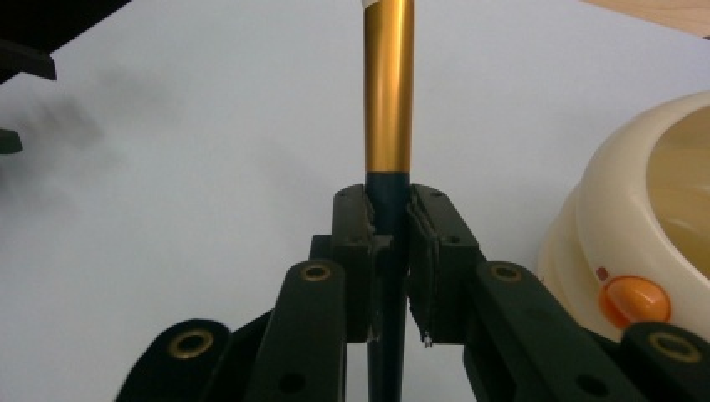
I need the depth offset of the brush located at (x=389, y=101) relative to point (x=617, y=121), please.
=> Around -0.142 metres.
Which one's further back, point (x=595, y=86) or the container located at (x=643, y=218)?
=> Point (x=595, y=86).
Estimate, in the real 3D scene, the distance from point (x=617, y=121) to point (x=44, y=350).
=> Around 0.411 metres.
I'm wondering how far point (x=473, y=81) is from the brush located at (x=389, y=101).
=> Around 0.210 metres.
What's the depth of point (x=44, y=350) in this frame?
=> Around 0.245 metres.
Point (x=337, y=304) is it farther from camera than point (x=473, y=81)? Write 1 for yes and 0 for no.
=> 0
